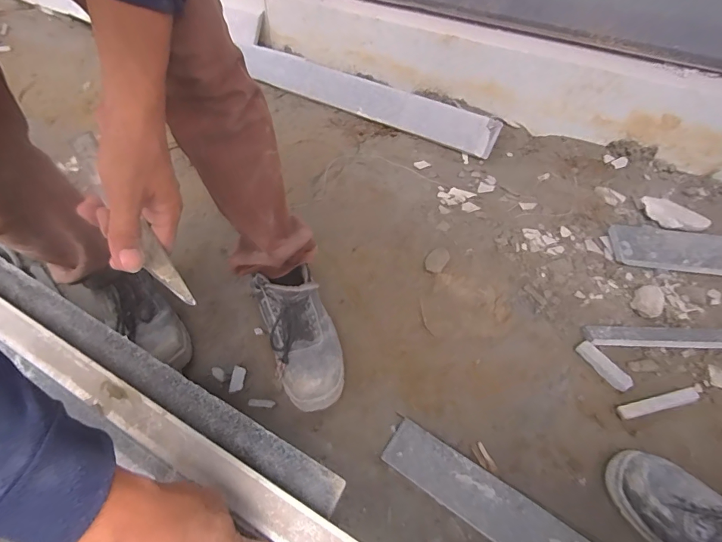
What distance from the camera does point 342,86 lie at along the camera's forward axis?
1161 millimetres

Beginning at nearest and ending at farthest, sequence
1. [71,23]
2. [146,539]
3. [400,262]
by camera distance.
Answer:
1. [146,539]
2. [400,262]
3. [71,23]

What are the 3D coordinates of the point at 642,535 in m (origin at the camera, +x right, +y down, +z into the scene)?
(0.380, 0.359, 0.595)

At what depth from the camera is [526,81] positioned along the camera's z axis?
3.439ft

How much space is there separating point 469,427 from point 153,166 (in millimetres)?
583

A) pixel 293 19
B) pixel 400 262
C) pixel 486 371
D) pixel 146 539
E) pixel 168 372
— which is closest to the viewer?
pixel 146 539

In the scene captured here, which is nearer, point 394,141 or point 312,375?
point 312,375

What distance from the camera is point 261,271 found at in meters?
0.65

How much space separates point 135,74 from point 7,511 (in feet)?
1.02

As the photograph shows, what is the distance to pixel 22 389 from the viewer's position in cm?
24.4

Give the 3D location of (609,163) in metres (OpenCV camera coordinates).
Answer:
(0.599, -0.261, 1.058)

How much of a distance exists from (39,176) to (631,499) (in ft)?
2.73

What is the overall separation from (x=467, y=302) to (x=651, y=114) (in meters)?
0.64

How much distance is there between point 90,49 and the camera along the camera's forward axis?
1.40 metres

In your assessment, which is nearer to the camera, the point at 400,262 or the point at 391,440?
the point at 391,440

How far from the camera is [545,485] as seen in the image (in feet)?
2.08

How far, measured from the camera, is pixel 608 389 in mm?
718

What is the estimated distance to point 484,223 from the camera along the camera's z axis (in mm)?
909

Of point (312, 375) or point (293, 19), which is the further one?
point (293, 19)

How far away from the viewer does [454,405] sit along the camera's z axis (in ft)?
2.26

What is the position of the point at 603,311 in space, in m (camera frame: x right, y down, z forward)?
(0.444, 0.075, 0.804)

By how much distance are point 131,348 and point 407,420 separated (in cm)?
41.6

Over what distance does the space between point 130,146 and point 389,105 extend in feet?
2.96
